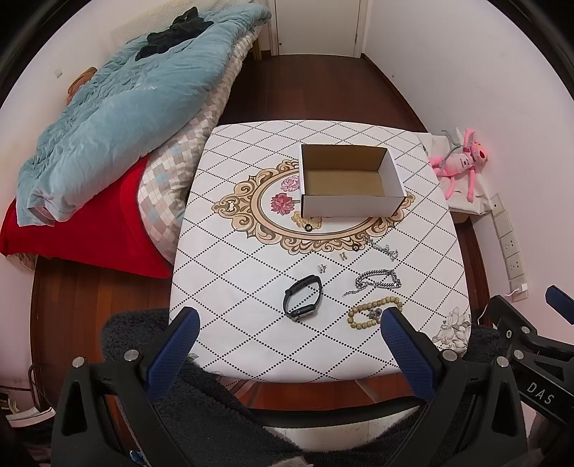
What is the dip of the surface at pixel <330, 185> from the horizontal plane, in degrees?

Around 0 degrees.

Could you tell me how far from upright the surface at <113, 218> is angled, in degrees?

Around 27 degrees.

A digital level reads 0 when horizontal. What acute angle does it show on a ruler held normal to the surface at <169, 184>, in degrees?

Around 39 degrees.

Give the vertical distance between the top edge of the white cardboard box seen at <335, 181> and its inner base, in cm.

Around 6.6 centimetres.

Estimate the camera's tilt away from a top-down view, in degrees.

Around 25 degrees.

